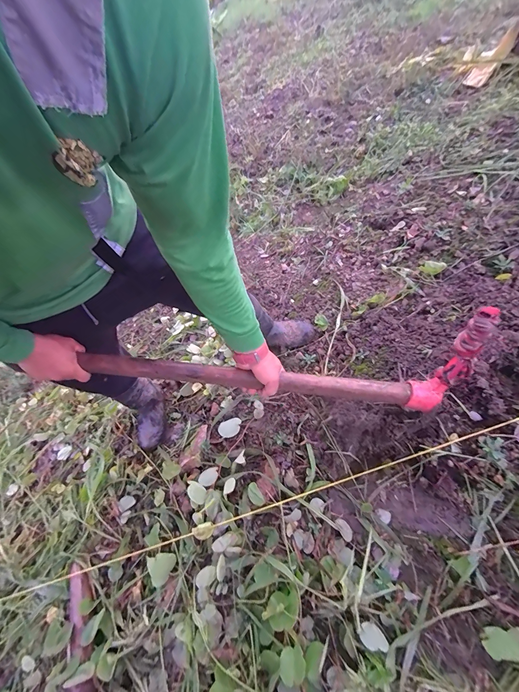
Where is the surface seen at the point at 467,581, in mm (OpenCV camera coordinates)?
(402, 456, 561)

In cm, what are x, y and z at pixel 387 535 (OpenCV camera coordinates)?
(29.0, 42.7, 65.3)

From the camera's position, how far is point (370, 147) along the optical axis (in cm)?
194.8

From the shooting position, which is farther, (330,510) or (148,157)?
(330,510)

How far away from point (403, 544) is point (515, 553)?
197 millimetres

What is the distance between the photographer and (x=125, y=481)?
3.298 ft

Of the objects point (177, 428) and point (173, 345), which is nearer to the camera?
point (177, 428)

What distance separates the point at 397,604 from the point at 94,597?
0.768 meters

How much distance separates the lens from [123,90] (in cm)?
18.4

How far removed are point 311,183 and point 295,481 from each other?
188.4 cm

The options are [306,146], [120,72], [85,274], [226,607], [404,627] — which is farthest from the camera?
[306,146]

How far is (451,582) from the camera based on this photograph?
58.0cm

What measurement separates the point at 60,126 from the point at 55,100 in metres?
0.015

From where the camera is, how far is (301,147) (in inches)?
83.69

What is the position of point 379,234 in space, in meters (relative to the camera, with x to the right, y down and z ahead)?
(0.544, -0.503, 1.309)

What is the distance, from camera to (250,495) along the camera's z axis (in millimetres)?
745

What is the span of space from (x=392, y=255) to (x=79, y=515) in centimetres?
147.6

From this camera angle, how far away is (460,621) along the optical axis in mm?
540

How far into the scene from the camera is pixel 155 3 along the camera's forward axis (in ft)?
0.520

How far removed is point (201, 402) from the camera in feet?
3.608

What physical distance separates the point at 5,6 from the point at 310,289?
1197 millimetres

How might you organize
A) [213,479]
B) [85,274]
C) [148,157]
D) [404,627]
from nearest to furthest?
[148,157]
[85,274]
[404,627]
[213,479]

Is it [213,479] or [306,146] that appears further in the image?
[306,146]
